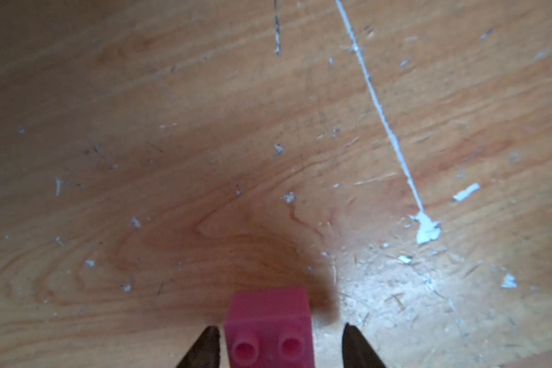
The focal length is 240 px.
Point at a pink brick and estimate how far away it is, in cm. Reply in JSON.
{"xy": [269, 335], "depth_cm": 8.6}
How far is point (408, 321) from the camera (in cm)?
10.7
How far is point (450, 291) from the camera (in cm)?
10.5
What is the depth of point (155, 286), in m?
0.105
